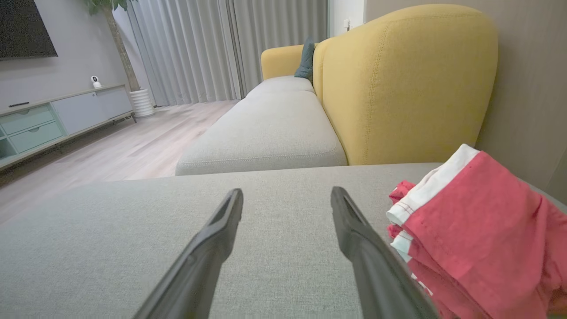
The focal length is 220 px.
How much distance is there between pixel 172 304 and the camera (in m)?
0.055

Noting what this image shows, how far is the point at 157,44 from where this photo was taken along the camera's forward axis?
342.6cm

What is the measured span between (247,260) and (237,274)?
0.021 m

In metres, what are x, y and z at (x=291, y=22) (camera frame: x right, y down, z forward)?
(0.116, -2.314, 3.212)

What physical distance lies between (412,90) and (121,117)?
320.7cm

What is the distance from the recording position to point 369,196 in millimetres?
362

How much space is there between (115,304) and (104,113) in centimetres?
298.0

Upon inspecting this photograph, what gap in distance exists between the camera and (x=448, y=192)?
0.682ft

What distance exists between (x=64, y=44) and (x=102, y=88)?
62.8 centimetres

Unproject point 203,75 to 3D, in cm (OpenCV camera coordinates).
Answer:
(-133.4, -169.9, 361.4)

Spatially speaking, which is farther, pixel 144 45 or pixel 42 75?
pixel 144 45

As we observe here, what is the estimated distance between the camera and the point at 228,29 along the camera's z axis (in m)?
3.266

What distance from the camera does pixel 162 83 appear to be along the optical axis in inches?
146.34

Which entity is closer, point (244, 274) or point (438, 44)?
point (244, 274)

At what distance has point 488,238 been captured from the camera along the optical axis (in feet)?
0.606

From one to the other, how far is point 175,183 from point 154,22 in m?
4.081

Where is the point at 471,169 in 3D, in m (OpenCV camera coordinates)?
(0.197, -0.008, 0.224)

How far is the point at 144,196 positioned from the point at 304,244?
0.353 meters

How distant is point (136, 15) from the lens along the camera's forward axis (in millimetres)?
3230

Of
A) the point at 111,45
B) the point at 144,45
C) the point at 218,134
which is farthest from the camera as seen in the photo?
the point at 144,45

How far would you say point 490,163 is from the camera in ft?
0.756

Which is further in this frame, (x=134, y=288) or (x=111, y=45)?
(x=111, y=45)

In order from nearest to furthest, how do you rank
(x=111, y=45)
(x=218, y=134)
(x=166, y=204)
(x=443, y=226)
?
1. (x=443, y=226)
2. (x=166, y=204)
3. (x=218, y=134)
4. (x=111, y=45)
